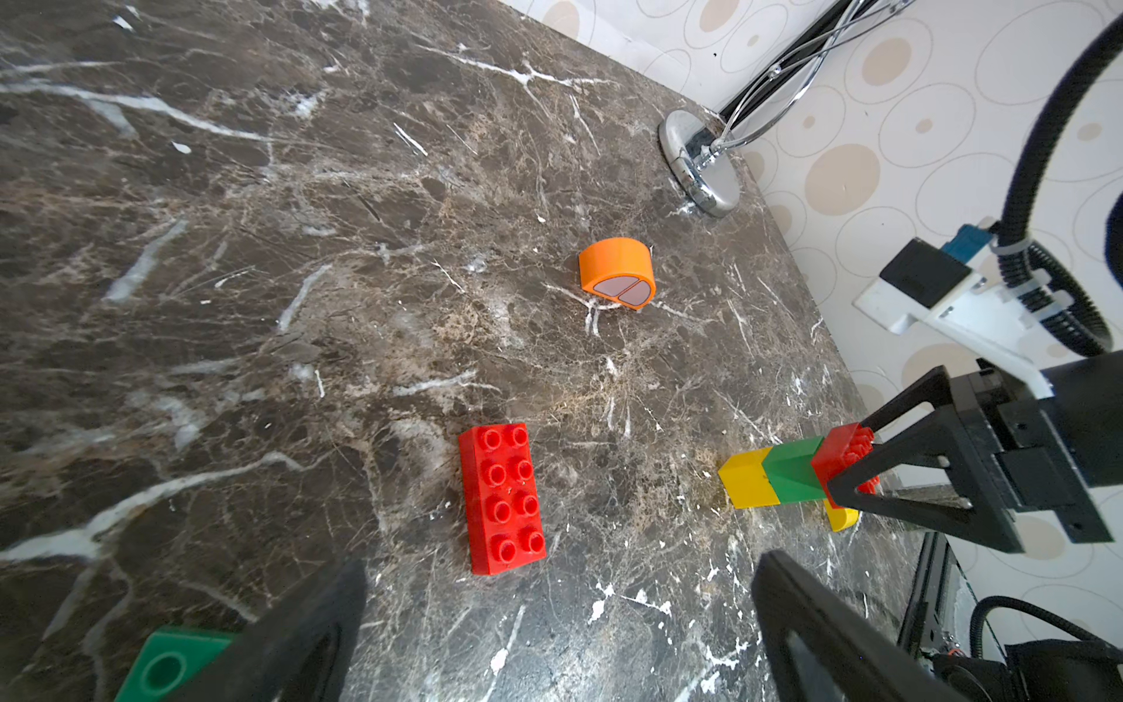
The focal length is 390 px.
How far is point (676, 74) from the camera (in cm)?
62.4
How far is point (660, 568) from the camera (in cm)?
25.8
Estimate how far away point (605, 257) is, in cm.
30.1
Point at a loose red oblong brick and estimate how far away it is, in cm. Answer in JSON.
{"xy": [501, 498], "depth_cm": 19.1}
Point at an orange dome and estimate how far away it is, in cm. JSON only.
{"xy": [616, 274], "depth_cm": 29.5}
